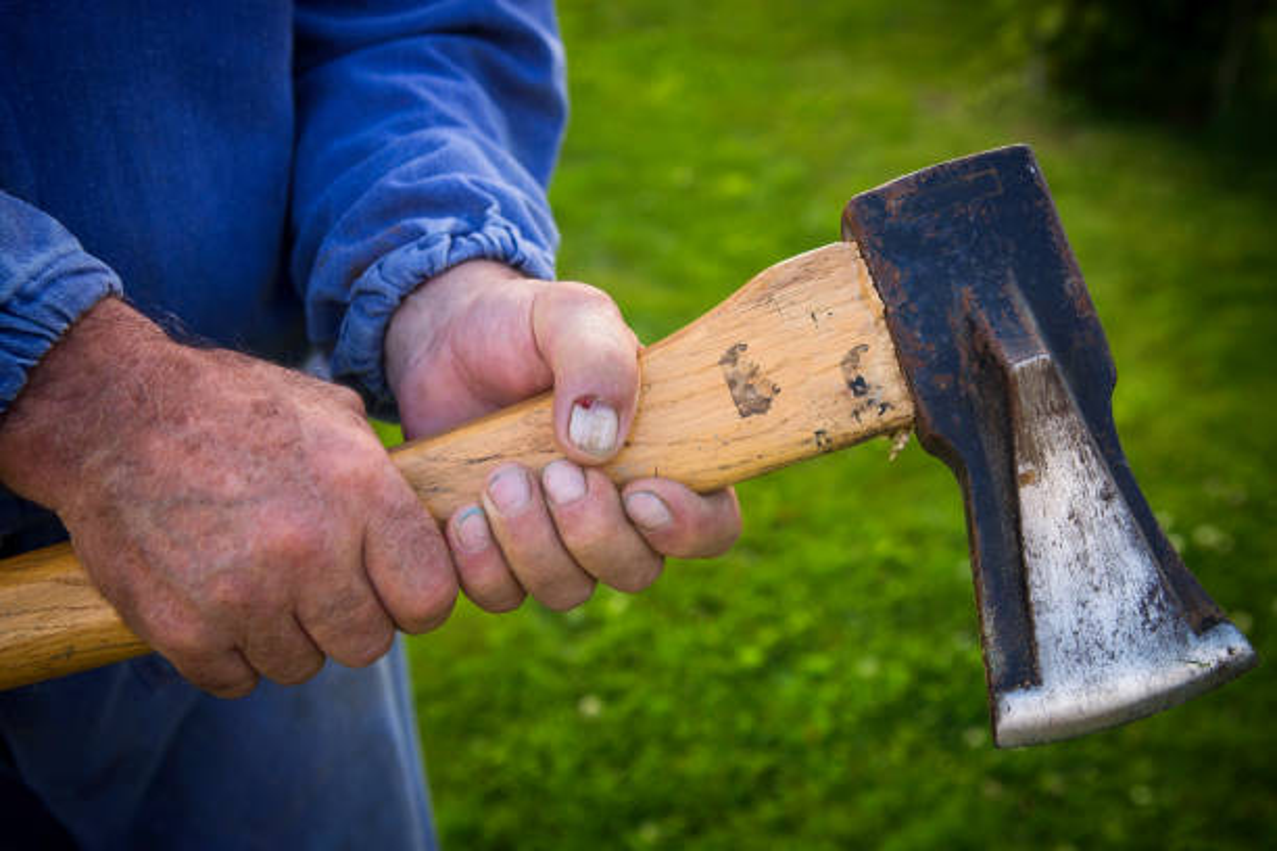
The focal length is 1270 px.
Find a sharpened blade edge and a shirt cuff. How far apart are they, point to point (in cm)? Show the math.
Sharpened blade edge: at (1121, 693), depth ~ 42.1 cm
Shirt cuff: at (405, 280), depth ~ 48.3 cm
Offset in the image plane ~ 28.8 cm
Depth offset = 48.3 - 42.1 = 6.2 cm
Distance = sqrt(offset in the image plane**2 + depth offset**2) = sqrt(28.8**2 + 6.2**2) = 29.5 cm
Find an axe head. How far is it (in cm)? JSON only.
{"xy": [1035, 455], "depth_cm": 43.6}
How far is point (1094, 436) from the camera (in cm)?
43.9
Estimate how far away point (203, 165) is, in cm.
47.3
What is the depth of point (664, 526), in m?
0.467
